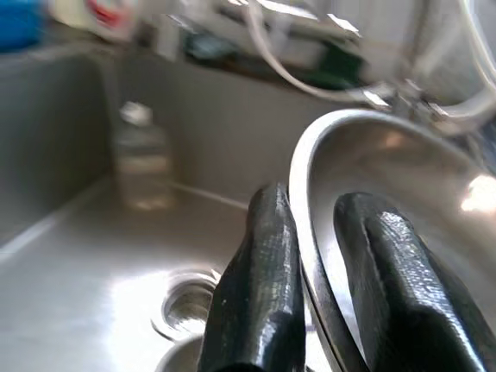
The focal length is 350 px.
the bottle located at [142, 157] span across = 76 mm
